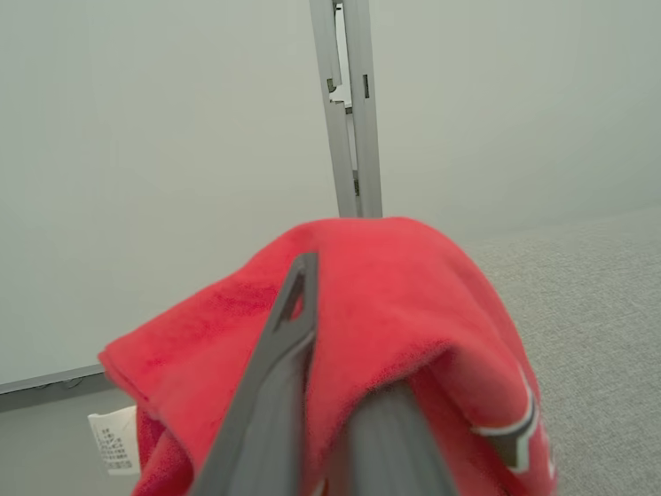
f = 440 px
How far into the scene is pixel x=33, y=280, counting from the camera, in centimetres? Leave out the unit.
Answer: 69.1
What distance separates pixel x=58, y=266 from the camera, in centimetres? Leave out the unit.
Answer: 68.9
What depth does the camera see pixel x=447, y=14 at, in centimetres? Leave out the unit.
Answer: 63.7
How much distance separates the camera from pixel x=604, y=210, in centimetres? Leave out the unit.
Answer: 84.2
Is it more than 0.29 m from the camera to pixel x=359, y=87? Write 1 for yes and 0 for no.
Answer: 1
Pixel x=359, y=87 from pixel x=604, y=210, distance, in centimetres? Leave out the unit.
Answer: 53.6
